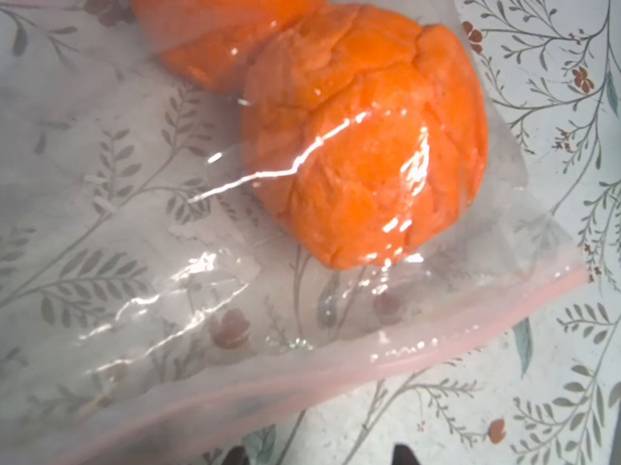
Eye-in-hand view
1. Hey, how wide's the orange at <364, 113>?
7 cm, roughly.
